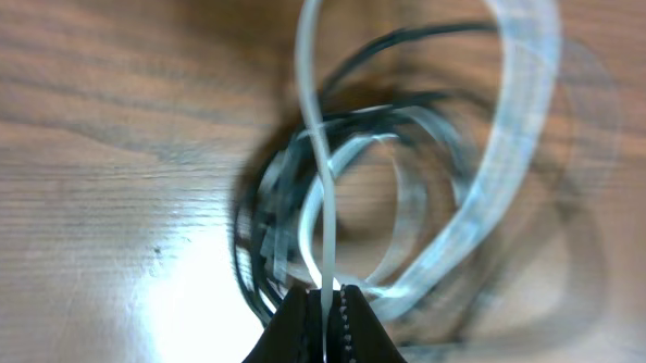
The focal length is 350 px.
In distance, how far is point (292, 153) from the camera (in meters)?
0.18

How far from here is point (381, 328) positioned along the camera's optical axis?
7.0 cm

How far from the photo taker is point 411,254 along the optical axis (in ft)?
0.70

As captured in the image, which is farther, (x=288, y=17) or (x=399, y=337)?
(x=399, y=337)

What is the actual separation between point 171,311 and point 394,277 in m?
0.13

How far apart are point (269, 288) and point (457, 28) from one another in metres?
0.17

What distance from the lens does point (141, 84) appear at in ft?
0.49

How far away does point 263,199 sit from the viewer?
0.587 feet

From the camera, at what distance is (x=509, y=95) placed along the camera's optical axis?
0.20m

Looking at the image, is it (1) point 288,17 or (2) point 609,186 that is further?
(2) point 609,186

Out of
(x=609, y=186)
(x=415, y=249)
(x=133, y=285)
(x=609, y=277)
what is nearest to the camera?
(x=133, y=285)

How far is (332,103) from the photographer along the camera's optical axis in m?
0.17

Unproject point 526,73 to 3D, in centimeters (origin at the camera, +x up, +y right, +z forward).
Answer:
(6.3, 11.9, 20.3)

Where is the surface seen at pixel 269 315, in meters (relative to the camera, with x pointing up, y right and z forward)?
(-0.075, -0.030, 0.198)

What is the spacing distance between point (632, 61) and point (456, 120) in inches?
5.26

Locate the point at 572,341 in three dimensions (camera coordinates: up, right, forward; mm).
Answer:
(-133, 206, 288)

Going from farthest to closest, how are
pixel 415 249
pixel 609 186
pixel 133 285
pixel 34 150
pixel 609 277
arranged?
pixel 609 277 → pixel 609 186 → pixel 415 249 → pixel 133 285 → pixel 34 150

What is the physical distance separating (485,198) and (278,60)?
0.15 metres

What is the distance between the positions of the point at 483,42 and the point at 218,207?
0.17 meters

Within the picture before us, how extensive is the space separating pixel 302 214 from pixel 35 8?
13.9 centimetres

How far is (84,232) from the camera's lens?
16.0 cm

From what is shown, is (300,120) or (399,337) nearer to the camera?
(300,120)

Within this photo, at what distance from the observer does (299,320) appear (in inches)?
2.95
